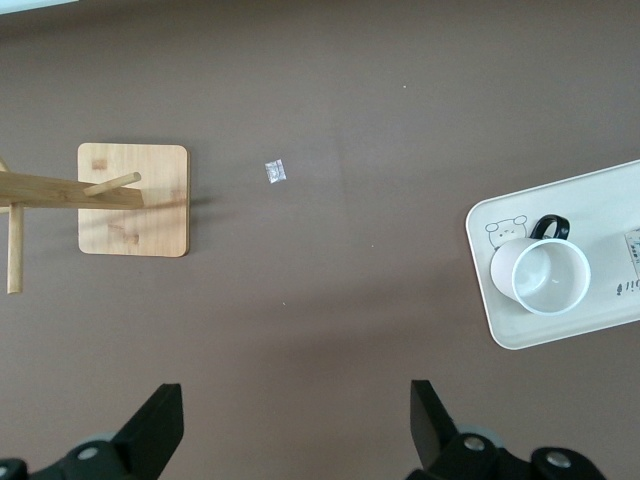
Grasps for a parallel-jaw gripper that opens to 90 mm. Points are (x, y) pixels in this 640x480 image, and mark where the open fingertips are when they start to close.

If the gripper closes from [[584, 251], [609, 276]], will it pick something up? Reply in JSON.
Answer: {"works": false, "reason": "misses"}

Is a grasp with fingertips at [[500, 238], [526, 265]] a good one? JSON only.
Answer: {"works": true}

